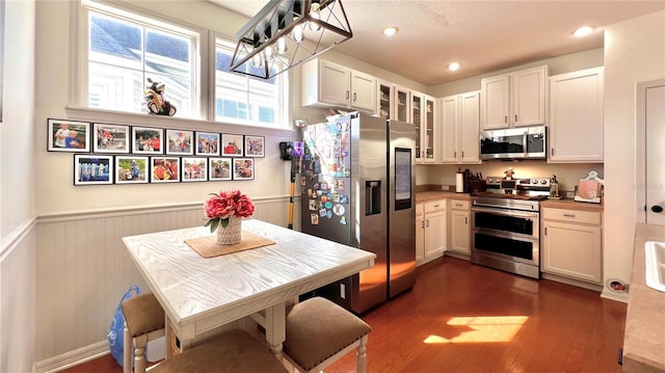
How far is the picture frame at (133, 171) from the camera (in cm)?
213.5
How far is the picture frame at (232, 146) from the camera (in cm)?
262.7
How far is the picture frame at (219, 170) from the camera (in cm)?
256.6
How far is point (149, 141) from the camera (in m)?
2.194
